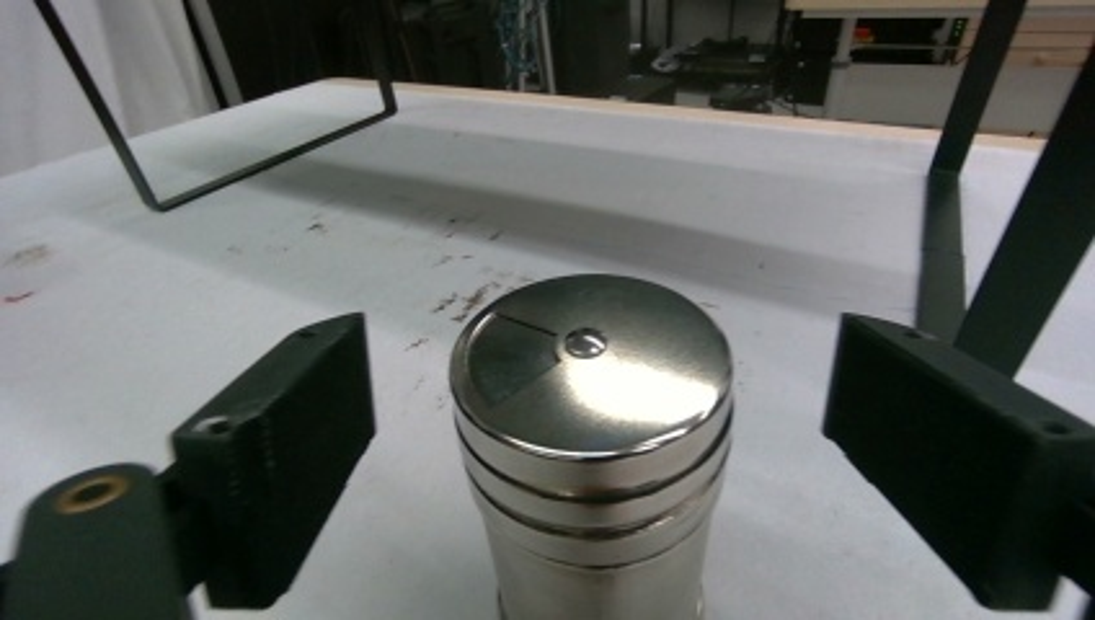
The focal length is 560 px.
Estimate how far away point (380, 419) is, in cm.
18.3
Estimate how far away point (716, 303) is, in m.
0.222
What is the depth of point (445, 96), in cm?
50.6
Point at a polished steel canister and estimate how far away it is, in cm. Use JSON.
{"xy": [590, 368], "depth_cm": 7.7}
